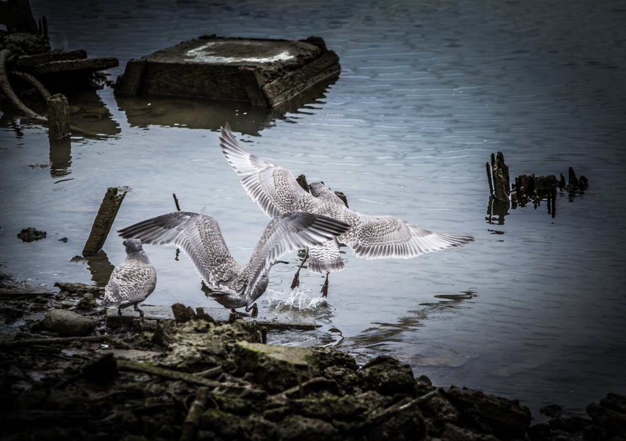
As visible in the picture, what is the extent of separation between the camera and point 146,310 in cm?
1298

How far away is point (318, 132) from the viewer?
2650cm

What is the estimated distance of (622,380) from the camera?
1178 cm

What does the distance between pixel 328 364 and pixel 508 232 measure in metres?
8.91

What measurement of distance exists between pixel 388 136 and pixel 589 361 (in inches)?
563

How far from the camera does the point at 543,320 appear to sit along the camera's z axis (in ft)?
45.6

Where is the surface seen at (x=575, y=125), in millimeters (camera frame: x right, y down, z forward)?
(5496, -1984, 27219)

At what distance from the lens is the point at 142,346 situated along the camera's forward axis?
11352 mm

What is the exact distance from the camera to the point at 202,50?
31.8 metres

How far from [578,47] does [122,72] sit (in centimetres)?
1306

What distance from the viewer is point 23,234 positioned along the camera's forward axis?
1664 centimetres

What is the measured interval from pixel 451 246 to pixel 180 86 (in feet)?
51.1

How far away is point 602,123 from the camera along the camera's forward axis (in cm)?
2731

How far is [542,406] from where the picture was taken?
1089 cm

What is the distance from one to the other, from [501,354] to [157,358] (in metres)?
3.97

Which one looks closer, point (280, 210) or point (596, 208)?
point (280, 210)

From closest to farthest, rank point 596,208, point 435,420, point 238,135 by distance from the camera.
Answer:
point 435,420, point 596,208, point 238,135

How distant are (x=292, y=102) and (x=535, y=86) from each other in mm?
6227

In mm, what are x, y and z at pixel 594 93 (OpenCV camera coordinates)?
(6652, -3004, 30687)

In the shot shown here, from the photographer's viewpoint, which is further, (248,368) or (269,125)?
(269,125)

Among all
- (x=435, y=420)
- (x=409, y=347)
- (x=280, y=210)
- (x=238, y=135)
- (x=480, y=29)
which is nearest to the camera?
(x=435, y=420)

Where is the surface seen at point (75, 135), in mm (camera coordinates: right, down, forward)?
(-4626, -1662, 25297)

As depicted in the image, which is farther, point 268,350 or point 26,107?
point 26,107
